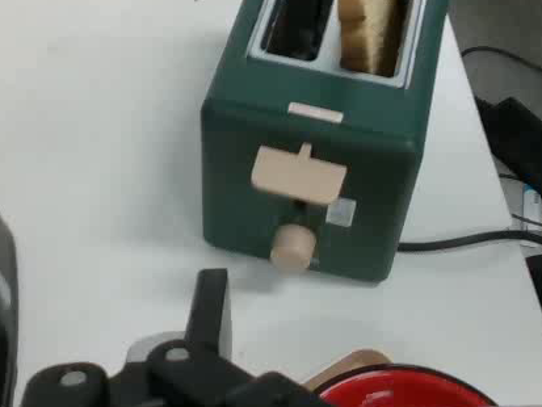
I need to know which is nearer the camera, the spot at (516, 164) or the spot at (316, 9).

the spot at (316, 9)

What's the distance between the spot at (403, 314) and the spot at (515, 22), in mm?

1134mm

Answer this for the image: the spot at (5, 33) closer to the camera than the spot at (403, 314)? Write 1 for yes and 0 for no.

0

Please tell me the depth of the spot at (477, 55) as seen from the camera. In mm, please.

1467mm

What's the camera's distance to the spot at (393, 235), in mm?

497mm

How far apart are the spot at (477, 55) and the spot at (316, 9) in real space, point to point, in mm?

952mm

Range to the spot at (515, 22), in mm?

1529mm

